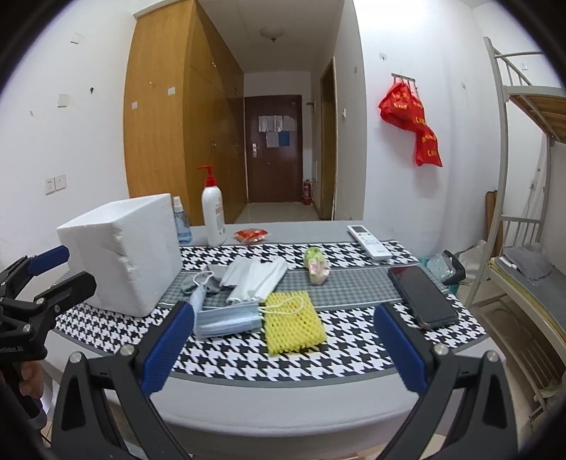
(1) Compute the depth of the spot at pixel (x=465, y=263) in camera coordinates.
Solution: 1.341 metres.
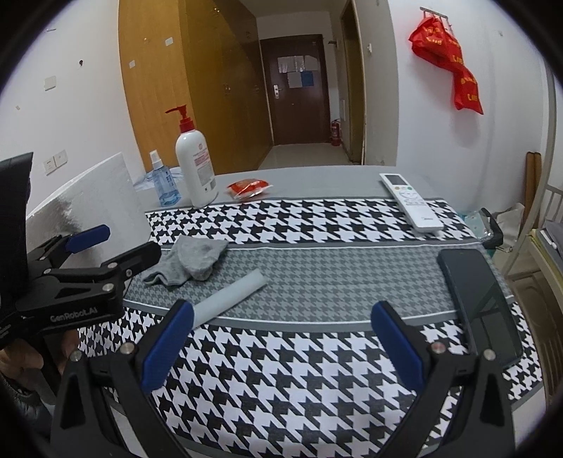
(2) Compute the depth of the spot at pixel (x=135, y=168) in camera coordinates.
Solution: 1.340 metres.
